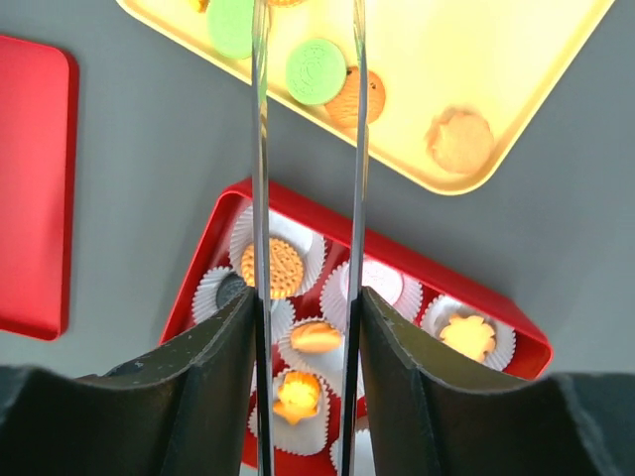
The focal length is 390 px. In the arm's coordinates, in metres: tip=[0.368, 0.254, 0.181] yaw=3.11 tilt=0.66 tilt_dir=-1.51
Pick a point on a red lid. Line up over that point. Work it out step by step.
Red lid: pixel (38, 73)
Going straight down, the gripper lands at: (321, 239)
Offset right in the picture ≈ -0.221 m
Offset up in the picture ≈ 0.111 m
Picture right, in the arm's axes = (cos(yaw), sin(yaw)) = (cos(3.11), sin(3.11)) = (-1.000, 0.032)
Picture up, in the arm's axes = (-sin(yaw), cos(yaw)) = (-0.032, -1.000)
Move = offset right · picture right + offset up · picture up = -0.221 · (-1.000, 0.032) + 0.111 · (-0.032, -1.000) = (0.217, -0.118) m
Target = tip + move = (0.368, 0.254) + (0.217, -0.118) = (0.585, 0.136) m
Length of the move = √(0.217² + (-0.118)²) = 0.247 m
Lined up already (within 0.02 m)? 0.247 ≥ 0.02, so no
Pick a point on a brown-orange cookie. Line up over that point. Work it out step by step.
Brown-orange cookie: pixel (461, 141)
Going straight down, the gripper lands at: (321, 239)
Offset right in the picture ≈ 0.095 m
Offset up in the picture ≈ 0.062 m
Picture right, in the arm's axes = (cos(yaw), sin(yaw)) = (cos(3.11), sin(3.11)) = (-1.000, 0.032)
Picture up, in the arm's axes = (-sin(yaw), cos(yaw)) = (-0.032, -1.000)
Move = offset right · picture right + offset up · picture up = 0.095 · (-1.000, 0.032) + 0.062 · (-0.032, -1.000) = (-0.097, -0.059) m
Target = tip + move = (0.368, 0.254) + (-0.097, -0.059) = (0.271, 0.195) m
Length of the move = √((-0.097)² + (-0.059)²) = 0.114 m
Lined up already (within 0.02 m)? 0.114 ≥ 0.02, so no
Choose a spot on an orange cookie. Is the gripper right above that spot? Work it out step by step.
Orange cookie: pixel (342, 108)
Going straight down, the gripper lands at: (321, 239)
Offset right in the picture ≈ 0.012 m
Offset up in the picture ≈ 0.084 m
Picture right, in the arm's axes = (cos(yaw), sin(yaw)) = (cos(3.11), sin(3.11)) = (-1.000, 0.032)
Picture up, in the arm's axes = (-sin(yaw), cos(yaw)) = (-0.032, -1.000)
Move = offset right · picture right + offset up · picture up = 0.012 · (-1.000, 0.032) + 0.084 · (-0.032, -1.000) = (-0.015, -0.084) m
Target = tip + move = (0.368, 0.254) + (-0.015, -0.084) = (0.353, 0.170) m
Length of the move = √((-0.015)² + (-0.084)²) = 0.085 m
Lined up (within 0.02 m)? 0.085 ≥ 0.02, so no
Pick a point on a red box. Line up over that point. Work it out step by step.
Red box: pixel (532, 356)
Going straight down, the gripper lands at: (321, 239)
Offset right in the picture ≈ 0.152 m
Offset up in the picture ≈ -0.087 m
Picture right, in the arm's axes = (cos(yaw), sin(yaw)) = (cos(3.11), sin(3.11)) = (-1.000, 0.032)
Picture up, in the arm's axes = (-sin(yaw), cos(yaw)) = (-0.032, -1.000)
Move = offset right · picture right + offset up · picture up = 0.152 · (-1.000, 0.032) + (-0.087) · (-0.032, -1.000) = (-0.149, 0.092) m
Target = tip + move = (0.368, 0.254) + (-0.149, 0.092) = (0.219, 0.346) m
Length of the move = √((-0.149)² + 0.092²) = 0.175 m
Lined up already (within 0.02 m)? 0.175 ≥ 0.02, so no
